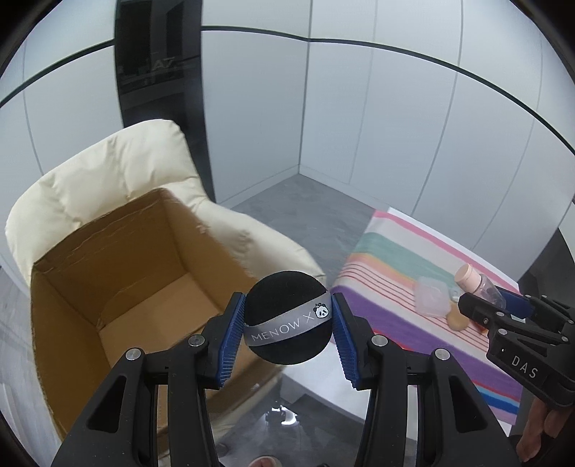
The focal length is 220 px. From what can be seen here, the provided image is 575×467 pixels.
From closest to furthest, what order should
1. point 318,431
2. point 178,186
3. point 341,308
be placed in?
1. point 341,308
2. point 178,186
3. point 318,431

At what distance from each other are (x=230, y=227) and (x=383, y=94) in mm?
1117

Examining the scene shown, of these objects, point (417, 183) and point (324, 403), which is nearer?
point (324, 403)

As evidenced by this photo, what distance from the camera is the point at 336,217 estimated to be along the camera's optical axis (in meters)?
1.283

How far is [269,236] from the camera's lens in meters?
0.387

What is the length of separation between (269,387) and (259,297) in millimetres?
309

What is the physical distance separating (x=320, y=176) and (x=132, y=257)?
1410 millimetres

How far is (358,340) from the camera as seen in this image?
7.6 centimetres

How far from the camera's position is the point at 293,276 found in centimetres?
12.0

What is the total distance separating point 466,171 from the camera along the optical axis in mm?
819

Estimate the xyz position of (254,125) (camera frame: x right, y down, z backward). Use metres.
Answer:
(-0.169, -0.645, -1.088)

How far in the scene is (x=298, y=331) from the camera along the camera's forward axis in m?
0.100

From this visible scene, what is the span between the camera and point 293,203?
4.467 ft

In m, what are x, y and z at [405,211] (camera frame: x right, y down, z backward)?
(0.746, -0.191, -1.220)

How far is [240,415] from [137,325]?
0.259m

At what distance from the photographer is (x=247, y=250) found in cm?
40.8

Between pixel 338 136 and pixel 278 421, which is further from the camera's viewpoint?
pixel 338 136
